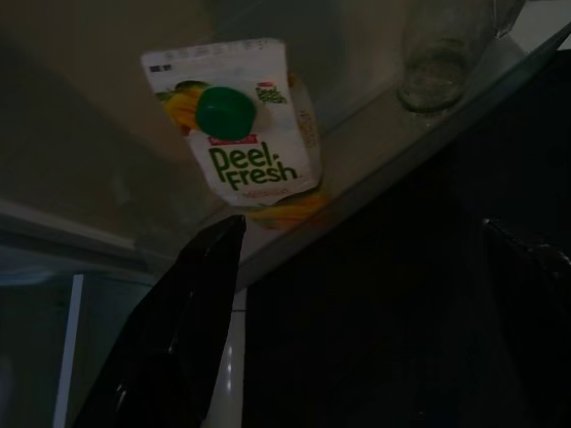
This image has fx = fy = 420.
Prompt: How wide is the green cap located at (225, 115) from the gripper's point of view? A rough figure will do.
Response: 2 cm.

Prompt: From the camera, how far is the green cap located at (225, 115)? A rough figure will do.
Response: 15 cm.

